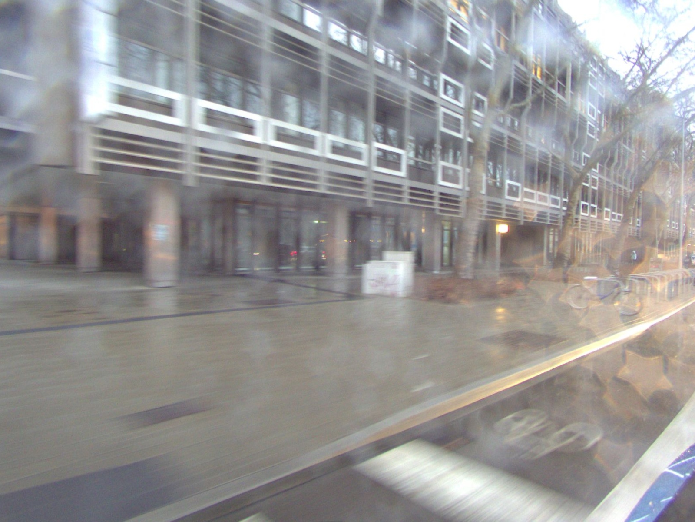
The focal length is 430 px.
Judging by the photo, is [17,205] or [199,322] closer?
[199,322]

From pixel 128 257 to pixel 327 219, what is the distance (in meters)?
13.9

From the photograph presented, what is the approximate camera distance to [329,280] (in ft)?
53.2

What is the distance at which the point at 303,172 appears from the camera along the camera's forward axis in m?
15.7

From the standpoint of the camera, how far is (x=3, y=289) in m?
11.2

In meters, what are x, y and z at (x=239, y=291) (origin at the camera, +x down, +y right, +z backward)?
(0.85, -3.12, -12.40)

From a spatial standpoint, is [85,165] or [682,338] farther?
[85,165]

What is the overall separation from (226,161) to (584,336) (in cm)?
1077

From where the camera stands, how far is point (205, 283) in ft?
45.4

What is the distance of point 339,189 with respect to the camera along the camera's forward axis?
627 inches

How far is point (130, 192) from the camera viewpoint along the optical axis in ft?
53.7

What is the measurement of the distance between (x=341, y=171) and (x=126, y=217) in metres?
15.7

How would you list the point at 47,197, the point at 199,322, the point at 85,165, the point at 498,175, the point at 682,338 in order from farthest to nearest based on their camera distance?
the point at 498,175 → the point at 47,197 → the point at 85,165 → the point at 682,338 → the point at 199,322

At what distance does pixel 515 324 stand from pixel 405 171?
11.3 m

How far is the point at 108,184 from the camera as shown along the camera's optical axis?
13.9 metres

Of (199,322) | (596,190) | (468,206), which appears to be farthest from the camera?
(596,190)

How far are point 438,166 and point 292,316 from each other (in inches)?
559

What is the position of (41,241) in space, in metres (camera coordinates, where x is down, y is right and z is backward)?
(-1.00, -16.54, -22.76)

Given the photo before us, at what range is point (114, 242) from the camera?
2669cm

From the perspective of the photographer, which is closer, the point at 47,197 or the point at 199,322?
the point at 199,322

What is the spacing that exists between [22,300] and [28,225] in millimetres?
24124

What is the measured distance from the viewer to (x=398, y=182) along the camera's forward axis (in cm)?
1827

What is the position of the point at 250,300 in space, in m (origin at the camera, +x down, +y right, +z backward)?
(0.93, -2.40, -10.62)
